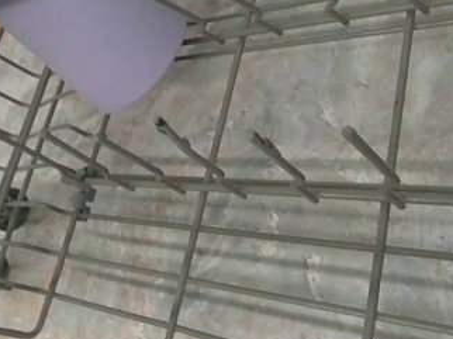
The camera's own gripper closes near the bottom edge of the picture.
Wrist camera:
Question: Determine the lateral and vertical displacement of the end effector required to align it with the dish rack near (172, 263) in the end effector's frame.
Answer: 3.3cm left; 16.3cm down

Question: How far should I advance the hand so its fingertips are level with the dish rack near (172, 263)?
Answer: ~21.0cm

